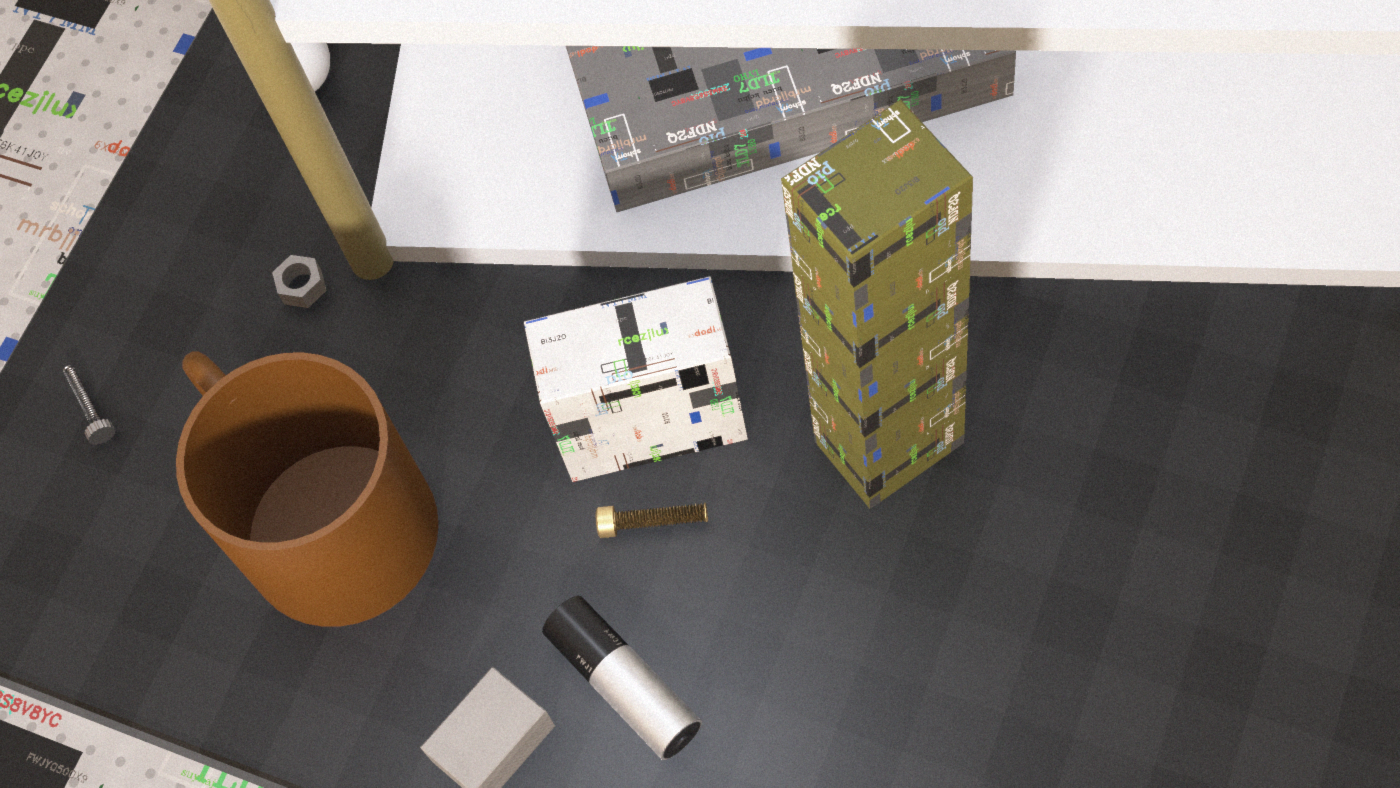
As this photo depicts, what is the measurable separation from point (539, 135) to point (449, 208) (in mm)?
52

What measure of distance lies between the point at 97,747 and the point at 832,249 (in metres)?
1.017

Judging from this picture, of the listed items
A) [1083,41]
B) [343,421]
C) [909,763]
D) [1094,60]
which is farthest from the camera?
[1094,60]

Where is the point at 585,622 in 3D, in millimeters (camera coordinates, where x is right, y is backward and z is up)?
(-44, -772, -88)

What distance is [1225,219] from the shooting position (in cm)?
82.7

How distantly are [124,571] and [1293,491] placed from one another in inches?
18.56

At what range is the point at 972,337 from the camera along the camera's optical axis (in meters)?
0.830

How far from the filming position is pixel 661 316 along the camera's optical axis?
2.502 ft

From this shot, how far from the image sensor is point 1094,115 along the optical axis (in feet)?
2.804

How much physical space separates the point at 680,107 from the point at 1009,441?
0.194 metres

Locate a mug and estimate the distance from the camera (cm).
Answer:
(299, 477), 83.0 cm

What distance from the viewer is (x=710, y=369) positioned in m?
0.758

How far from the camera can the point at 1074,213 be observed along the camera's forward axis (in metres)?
0.835

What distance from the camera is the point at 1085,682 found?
30.02 inches

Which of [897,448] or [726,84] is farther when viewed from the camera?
[726,84]

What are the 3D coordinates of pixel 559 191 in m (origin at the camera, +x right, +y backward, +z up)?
(-0.061, -0.866, 0.087)

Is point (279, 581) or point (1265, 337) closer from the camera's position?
point (279, 581)

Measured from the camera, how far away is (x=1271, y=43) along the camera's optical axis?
2.227 feet

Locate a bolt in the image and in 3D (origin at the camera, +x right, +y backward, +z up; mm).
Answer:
(97, 425), at (-252, -842, -13)
